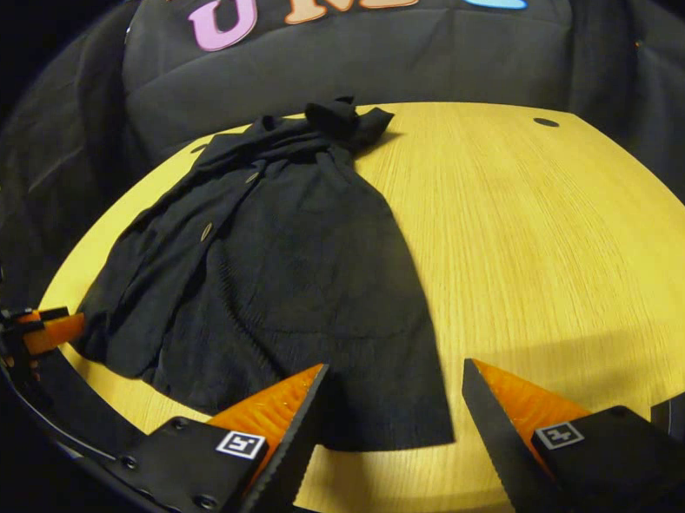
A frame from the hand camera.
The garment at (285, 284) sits 196 millimetres from the camera.
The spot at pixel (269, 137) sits 349 millimetres from the camera.
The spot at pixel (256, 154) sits 359 millimetres from the camera.
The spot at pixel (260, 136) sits 351 millimetres from the camera.
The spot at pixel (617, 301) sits 123 millimetres from the camera.
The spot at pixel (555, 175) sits 249 millimetres from the camera.
